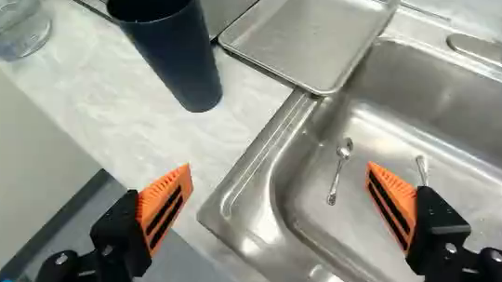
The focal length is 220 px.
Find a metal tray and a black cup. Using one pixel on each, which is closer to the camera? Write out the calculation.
Metal tray: pixel (309, 32), depth ≈ 43.2 cm
Black cup: pixel (155, 8), depth ≈ 26.1 cm
Compare the depths: 26.1 < 43.2
Closer to the camera: black cup
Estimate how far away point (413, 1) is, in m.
0.467
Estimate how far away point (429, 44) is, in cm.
41.5
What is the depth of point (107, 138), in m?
0.327
